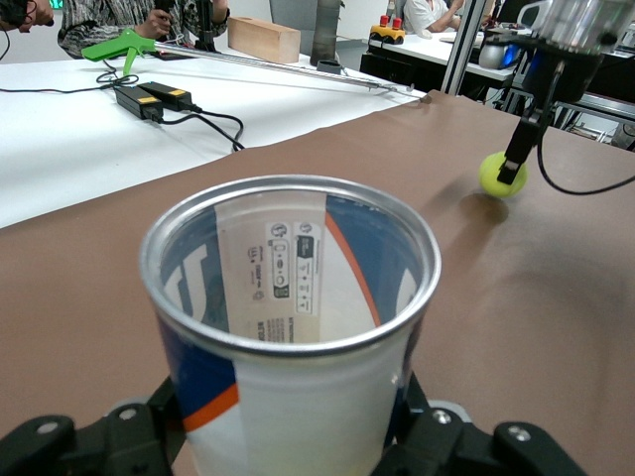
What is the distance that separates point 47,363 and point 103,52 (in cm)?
87.5

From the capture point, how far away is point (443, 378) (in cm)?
31.9

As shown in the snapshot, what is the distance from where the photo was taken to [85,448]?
0.103 meters

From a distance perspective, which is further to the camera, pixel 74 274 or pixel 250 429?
pixel 74 274

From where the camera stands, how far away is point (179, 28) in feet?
4.026

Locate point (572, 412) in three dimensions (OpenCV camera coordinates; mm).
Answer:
(203, 137, 307)

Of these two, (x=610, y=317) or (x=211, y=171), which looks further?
(x=211, y=171)

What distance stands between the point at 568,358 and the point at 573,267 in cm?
16.8

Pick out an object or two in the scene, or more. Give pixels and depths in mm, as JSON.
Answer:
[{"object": "can", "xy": [288, 327], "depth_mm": 179}, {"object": "tennis ball", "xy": [488, 176], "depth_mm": 589}]

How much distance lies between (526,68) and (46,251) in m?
0.583

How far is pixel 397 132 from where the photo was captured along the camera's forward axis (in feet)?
2.605

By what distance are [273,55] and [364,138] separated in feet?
2.038

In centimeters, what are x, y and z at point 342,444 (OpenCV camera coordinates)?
(0.6, 5.6, 10.7)

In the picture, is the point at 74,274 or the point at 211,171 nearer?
the point at 74,274

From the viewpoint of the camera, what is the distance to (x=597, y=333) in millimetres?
383

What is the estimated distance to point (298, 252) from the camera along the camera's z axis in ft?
0.530

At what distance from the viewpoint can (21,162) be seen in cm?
53.4

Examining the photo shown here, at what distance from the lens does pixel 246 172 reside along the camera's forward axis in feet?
1.871
